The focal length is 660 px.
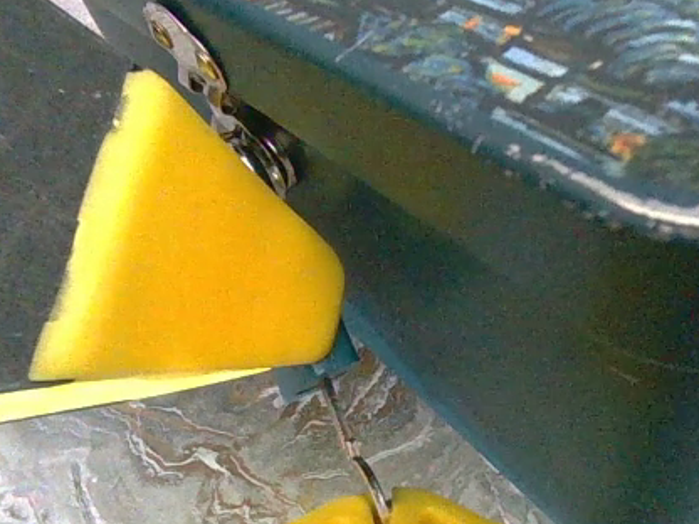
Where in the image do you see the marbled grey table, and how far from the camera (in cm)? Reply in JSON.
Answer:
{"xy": [36, 518], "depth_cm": 16.2}

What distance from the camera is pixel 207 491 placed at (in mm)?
150

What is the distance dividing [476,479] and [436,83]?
0.09 meters

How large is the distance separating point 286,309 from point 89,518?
0.370 ft

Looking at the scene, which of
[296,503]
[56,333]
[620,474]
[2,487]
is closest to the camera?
[56,333]

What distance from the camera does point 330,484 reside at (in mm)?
141

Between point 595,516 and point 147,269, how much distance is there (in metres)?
0.07

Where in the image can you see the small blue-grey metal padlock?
(310, 378)

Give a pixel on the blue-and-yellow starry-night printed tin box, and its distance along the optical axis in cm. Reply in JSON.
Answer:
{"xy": [540, 264], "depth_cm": 5.8}

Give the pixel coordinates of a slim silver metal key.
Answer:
[355, 450]

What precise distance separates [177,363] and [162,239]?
12mm

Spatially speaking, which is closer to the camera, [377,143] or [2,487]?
[377,143]

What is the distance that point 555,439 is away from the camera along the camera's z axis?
81 millimetres

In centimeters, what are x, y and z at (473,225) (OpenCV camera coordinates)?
(1.2, -0.3, 6.4)

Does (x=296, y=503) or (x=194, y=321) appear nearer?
(x=194, y=321)

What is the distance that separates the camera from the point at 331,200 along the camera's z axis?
0.09m

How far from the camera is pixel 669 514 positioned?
76 millimetres

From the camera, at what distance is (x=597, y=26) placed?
0.212 ft

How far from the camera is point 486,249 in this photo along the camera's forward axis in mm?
64

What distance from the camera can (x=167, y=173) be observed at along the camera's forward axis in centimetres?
6.1

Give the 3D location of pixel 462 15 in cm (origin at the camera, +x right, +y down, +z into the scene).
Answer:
(1.2, -2.6, 7.0)
